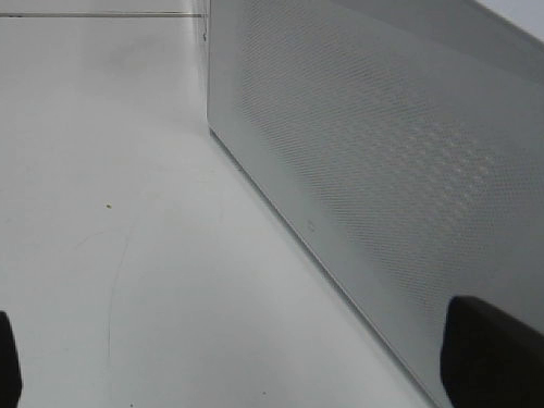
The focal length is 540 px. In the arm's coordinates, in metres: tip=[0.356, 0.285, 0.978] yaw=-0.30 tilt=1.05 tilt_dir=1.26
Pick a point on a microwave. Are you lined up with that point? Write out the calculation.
Microwave: at (409, 169)
Going straight down, the gripper lands: below the image
Offset right in the image ≈ 0.106 m
Offset up in the image ≈ 0.167 m
Image right, in the arm's axes = (cos(yaw), sin(yaw)) = (cos(-0.30), sin(-0.30)) = (0.955, -0.296)
Image up, in the arm's axes = (-sin(yaw), cos(yaw)) = (0.296, 0.955)
Move = offset right × image right + offset up × image up = 0.106 × (0.955, -0.296) + 0.167 × (0.296, 0.955) = (0.151, 0.128) m
Target = tip + move = (0.356, 0.285) + (0.151, 0.128) = (0.507, 0.413) m
Length of the move = √(0.151² + 0.128²) = 0.198 m
Lined up (within 0.02 m)? 0.198 ≥ 0.02, so no
